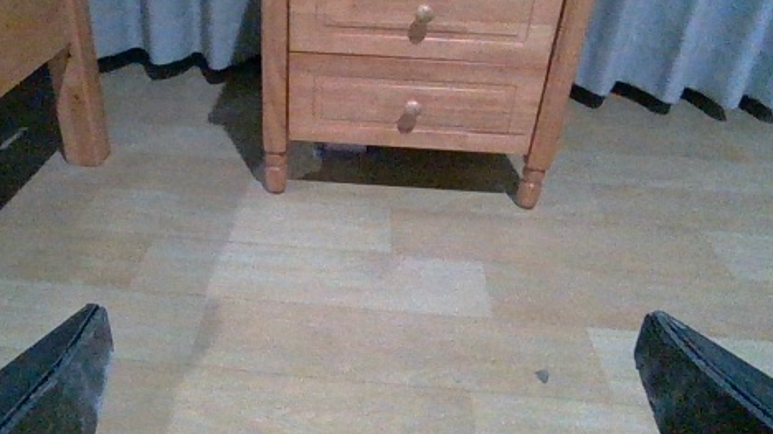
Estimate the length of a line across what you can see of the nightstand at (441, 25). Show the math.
Physical size ≈ 43.2 cm
Endpoints: (263, 15), (583, 34)
Size in the image = sqrt((583 - 263)^2 + (34 - 15)^2) = 321 px
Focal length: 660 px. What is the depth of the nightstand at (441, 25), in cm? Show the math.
Depth = focal length * physical size / size in the image = 660 * 43.2 / 321 = 88.8 cm
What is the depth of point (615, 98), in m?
1.45
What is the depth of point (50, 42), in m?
0.89
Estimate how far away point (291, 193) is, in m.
1.10
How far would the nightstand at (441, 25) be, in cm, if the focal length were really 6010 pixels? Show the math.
Depth = focal length * physical size / size in the image = 6010 * 43.2 / 321 = 808.8 cm
